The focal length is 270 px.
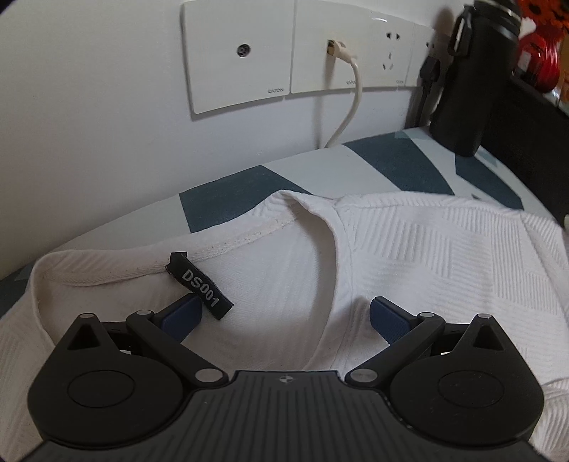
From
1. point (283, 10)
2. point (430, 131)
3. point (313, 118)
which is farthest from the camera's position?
point (430, 131)

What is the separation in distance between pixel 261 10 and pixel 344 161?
16.2 cm

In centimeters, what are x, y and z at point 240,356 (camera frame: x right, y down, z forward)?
(-2.4, 6.6, 13.2)

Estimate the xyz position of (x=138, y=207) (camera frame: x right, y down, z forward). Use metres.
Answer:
(-0.124, -0.024, 0.199)

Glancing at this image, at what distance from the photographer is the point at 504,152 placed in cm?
29.9

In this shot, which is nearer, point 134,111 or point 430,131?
point 134,111

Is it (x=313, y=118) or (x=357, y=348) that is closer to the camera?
(x=357, y=348)

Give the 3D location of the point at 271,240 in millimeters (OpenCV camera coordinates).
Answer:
(-10, 4, 185)

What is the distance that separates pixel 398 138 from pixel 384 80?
0.263ft

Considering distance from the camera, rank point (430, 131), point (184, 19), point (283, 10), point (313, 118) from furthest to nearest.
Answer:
point (430, 131)
point (313, 118)
point (283, 10)
point (184, 19)

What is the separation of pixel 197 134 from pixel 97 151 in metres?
0.08

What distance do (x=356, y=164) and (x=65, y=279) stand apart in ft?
0.91

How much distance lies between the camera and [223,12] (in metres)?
0.13

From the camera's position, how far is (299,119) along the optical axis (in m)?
0.23

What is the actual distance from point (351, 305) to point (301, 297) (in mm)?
31

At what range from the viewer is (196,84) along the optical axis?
15.7 centimetres

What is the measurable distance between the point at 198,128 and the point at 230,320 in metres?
0.14

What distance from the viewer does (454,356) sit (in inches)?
2.37

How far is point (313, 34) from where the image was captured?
0.17 metres

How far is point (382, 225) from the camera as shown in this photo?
189mm

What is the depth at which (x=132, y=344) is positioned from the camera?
80 millimetres

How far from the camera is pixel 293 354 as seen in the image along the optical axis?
0.14m
